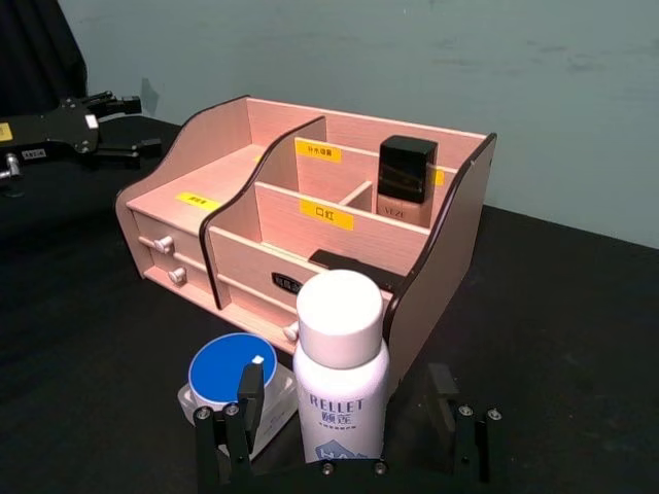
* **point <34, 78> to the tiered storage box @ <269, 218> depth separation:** 51 centimeters
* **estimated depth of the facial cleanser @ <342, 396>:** 16 centimeters
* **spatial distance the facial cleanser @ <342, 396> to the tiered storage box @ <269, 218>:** 22 centimeters
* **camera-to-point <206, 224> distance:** 31 centimeters
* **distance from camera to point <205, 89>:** 73 centimeters
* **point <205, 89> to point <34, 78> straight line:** 44 centimeters
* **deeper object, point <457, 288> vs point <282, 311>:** point <457, 288>
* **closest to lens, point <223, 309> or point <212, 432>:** point <212, 432>
